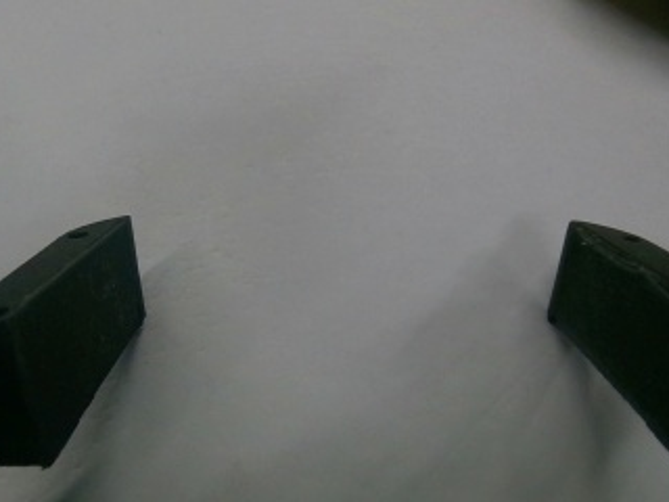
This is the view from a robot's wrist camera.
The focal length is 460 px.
* **camera depth of the spot at (193, 306):** 9.9 centimetres
* **camera depth of the spot at (153, 105):** 12.2 centimetres
* **camera depth of the spot at (210, 105):** 12.3 centimetres
* **camera depth of the spot at (550, 354):** 9.9 centimetres
* **camera depth of the spot at (44, 358):** 6.3 centimetres
* **camera depth of the spot at (145, 237):** 10.5 centimetres
